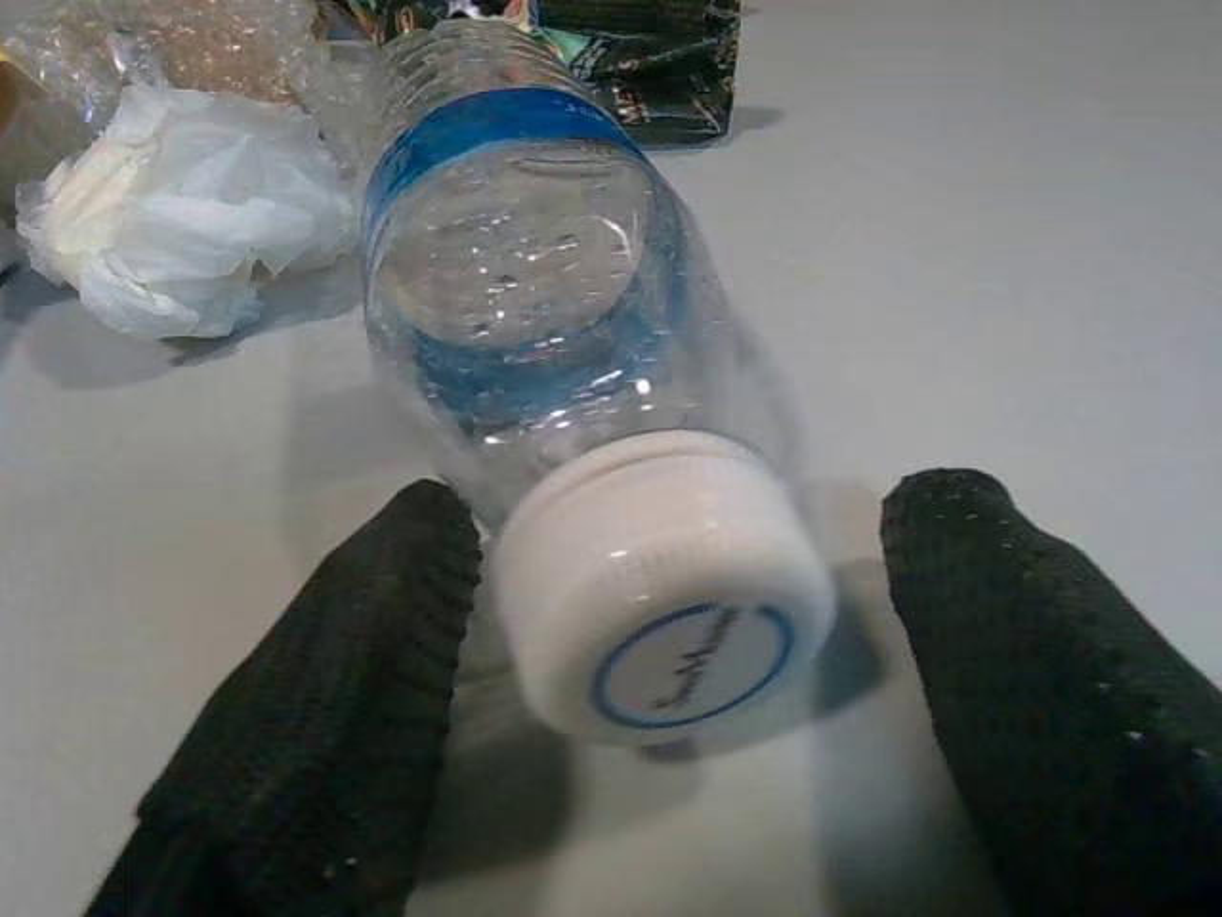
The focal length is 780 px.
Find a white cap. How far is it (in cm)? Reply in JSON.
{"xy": [659, 581], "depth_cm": 6.7}
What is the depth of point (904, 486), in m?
0.10
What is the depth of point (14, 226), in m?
0.18
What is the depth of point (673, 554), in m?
0.07
